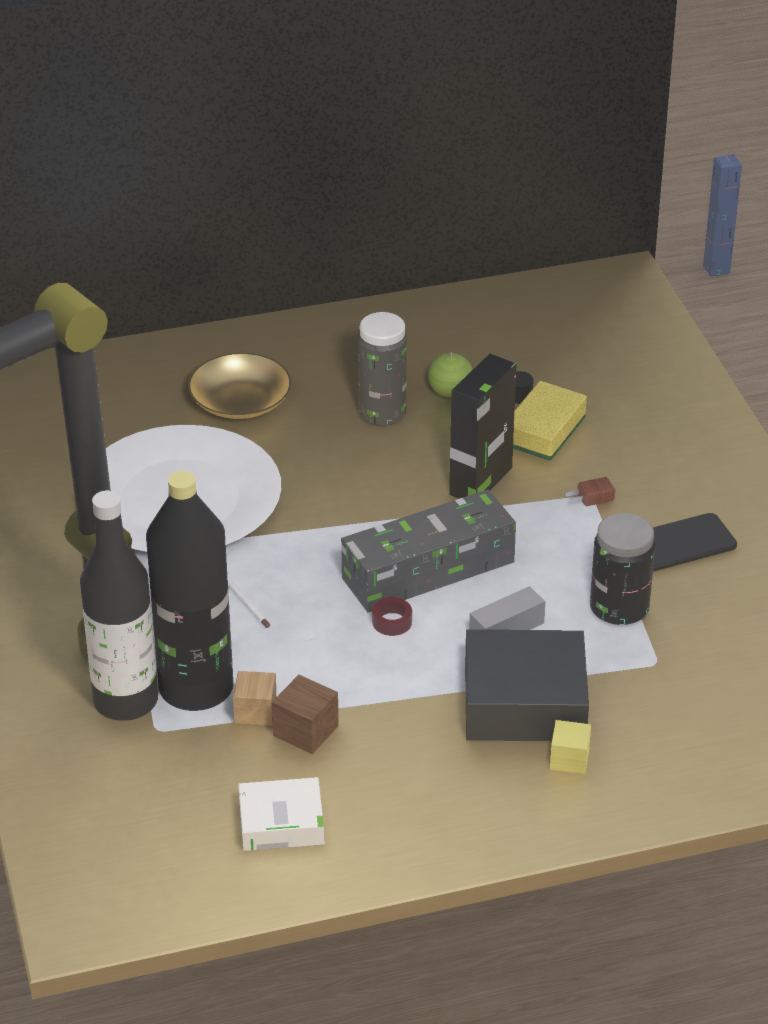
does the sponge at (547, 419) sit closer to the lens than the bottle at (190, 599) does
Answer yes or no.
No.
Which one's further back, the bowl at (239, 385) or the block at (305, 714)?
bowl
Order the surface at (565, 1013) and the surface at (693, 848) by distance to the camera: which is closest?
surface at (693, 848)
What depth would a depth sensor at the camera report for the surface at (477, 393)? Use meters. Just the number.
3.00
